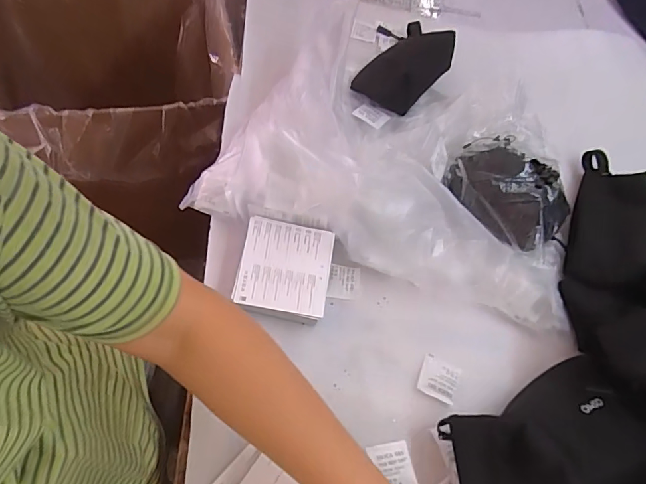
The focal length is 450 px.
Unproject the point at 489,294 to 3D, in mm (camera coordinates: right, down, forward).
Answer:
(180, 58, 511)

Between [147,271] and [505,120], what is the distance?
478mm

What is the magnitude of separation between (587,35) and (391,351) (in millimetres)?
644

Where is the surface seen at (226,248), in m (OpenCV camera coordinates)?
(-0.110, 0.008, 0.504)

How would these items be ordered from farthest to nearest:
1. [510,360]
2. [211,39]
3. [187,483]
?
1. [211,39]
2. [510,360]
3. [187,483]

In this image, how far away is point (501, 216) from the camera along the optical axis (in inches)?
20.93

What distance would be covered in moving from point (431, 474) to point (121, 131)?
0.716 meters

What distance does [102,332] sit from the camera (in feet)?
0.840

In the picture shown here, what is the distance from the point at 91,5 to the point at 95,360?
38.23 inches

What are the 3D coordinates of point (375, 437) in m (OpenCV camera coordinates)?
(0.049, 0.184, 0.431)

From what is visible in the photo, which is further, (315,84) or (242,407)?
(315,84)

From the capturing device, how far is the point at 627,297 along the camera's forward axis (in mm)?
493

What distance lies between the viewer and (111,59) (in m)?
1.102

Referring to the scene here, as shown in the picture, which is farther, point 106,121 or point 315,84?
point 106,121

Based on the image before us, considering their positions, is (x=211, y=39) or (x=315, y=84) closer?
(x=315, y=84)

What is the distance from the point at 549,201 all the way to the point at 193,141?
0.604 m

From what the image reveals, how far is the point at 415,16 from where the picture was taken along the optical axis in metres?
0.766

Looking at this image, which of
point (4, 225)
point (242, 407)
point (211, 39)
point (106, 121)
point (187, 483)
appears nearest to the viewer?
point (4, 225)

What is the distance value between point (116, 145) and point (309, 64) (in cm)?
44.2

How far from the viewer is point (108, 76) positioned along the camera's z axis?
1120mm

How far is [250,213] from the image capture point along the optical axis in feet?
1.609

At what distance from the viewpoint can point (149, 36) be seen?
108.0 cm

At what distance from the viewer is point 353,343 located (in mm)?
476
